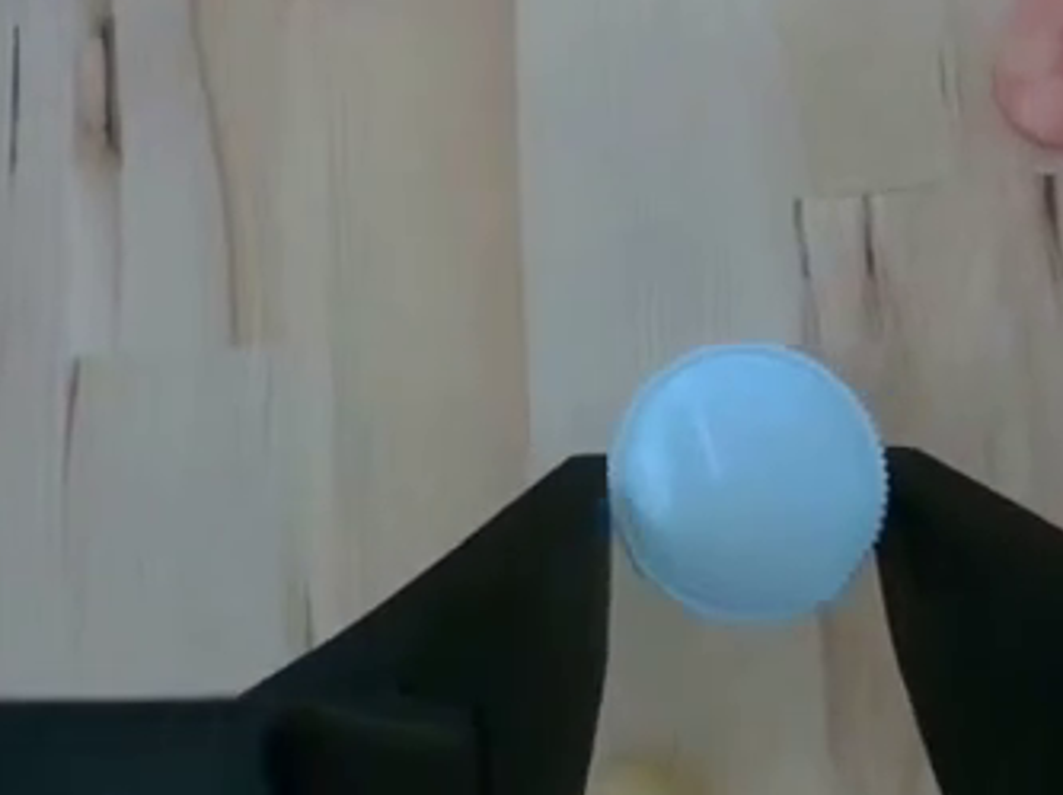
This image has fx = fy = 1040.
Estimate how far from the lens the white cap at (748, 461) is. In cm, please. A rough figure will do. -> 9
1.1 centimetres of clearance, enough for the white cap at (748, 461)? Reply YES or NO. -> NO.
